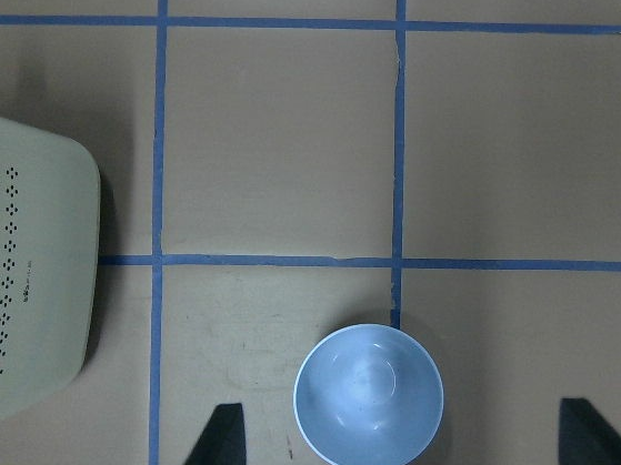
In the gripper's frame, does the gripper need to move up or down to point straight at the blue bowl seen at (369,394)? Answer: Down
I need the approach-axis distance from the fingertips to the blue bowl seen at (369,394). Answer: About 34.4 cm
